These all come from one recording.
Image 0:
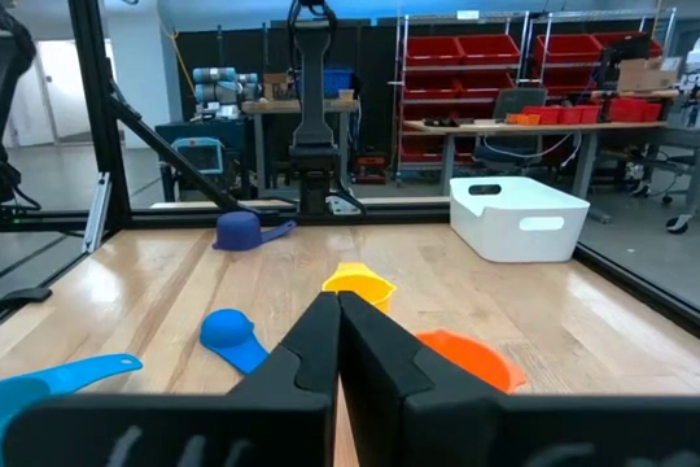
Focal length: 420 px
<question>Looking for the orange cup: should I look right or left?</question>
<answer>right</answer>
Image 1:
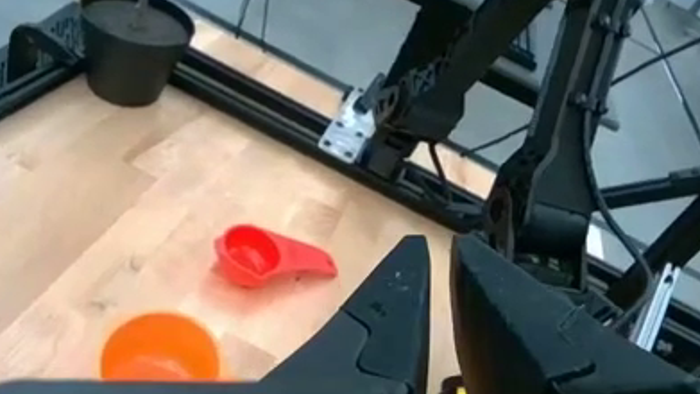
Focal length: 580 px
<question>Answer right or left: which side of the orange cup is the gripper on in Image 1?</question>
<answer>right</answer>
